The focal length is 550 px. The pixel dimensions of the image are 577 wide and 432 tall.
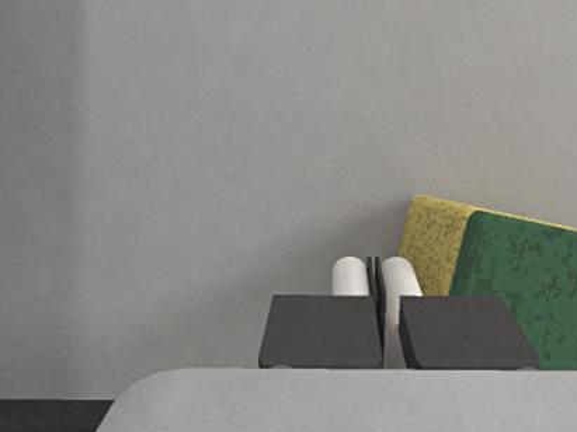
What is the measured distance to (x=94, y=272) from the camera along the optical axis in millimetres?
135

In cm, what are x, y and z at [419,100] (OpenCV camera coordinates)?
(3.6, -3.2, 15.0)

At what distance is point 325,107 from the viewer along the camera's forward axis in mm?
143

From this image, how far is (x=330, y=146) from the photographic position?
0.15 meters

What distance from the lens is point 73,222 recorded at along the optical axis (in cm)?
13.2

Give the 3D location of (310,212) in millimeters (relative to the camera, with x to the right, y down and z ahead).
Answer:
(6, -1, 147)

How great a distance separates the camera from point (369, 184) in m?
0.15

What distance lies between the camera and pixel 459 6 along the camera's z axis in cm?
14.9

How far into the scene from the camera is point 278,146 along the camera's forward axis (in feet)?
0.47

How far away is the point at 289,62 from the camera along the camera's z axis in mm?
139

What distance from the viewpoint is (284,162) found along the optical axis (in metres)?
0.14

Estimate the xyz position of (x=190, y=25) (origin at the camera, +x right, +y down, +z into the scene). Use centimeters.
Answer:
(-2.3, -4.5, 13.2)
